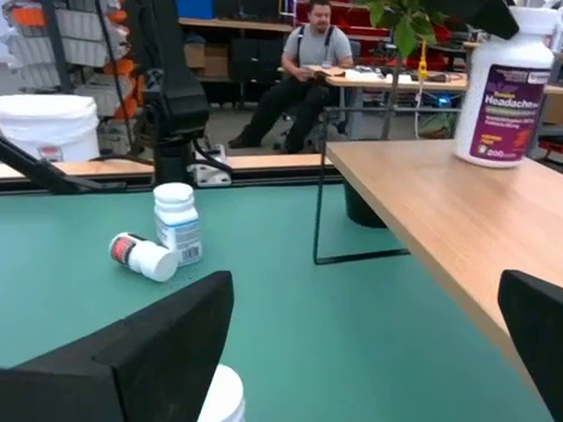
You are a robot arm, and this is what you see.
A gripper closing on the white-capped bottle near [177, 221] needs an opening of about 4.5 cm.
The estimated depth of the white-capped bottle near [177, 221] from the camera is 40.3 cm.
